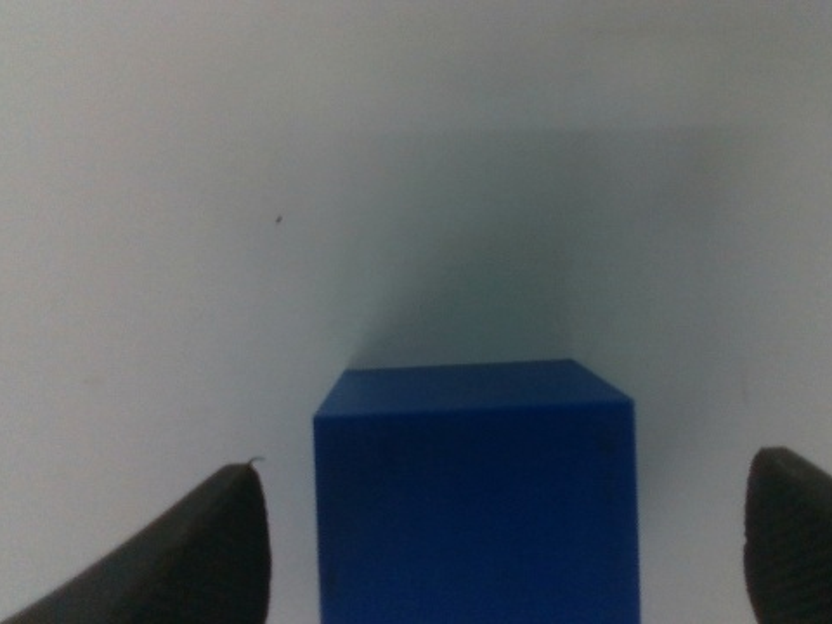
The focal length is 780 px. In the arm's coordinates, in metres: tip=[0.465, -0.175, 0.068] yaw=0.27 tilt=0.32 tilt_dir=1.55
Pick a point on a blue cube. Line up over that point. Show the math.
Blue cube: pixel (475, 453)
Going straight down, the gripper lands at: (510, 493)
Gap right in the picture ≈ -0.005 m
Gap up in the picture ≈ 0.007 m
Picture right, in the arm's axes = (cos(yaw), sin(yaw)) = (cos(0.27), sin(0.27)) = (0.964, 0.267)
Picture up, in the arm's axes = (-sin(yaw), cos(yaw)) = (-0.267, 0.964)
Move = gap right × picture right + gap up × picture up = -0.005 × (0.964, 0.267) + 0.007 × (-0.267, 0.964) = (-0.007, 0.005) m
Goal = tip + move = (0.465, -0.175) + (-0.007, 0.005) = (0.458, -0.170) m
Length of the move = √((-0.007)² + 0.005²) = 0.009 m
Already lined up (within 0.02 m)? 0.009 < 0.02, so yes
